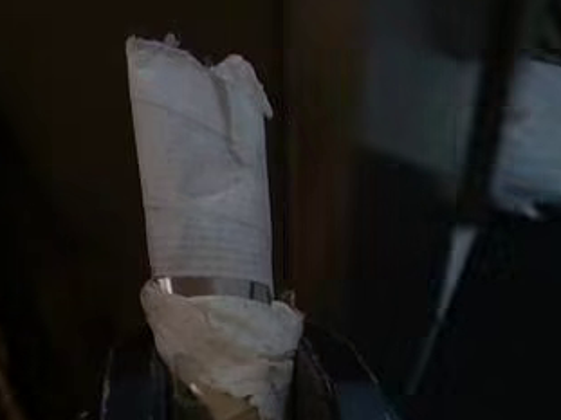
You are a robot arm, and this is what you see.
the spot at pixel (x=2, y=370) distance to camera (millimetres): 453
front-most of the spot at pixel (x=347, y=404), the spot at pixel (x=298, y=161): spot at pixel (x=347, y=404)
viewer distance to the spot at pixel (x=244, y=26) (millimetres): 470
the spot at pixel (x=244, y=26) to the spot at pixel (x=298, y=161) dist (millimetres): 100
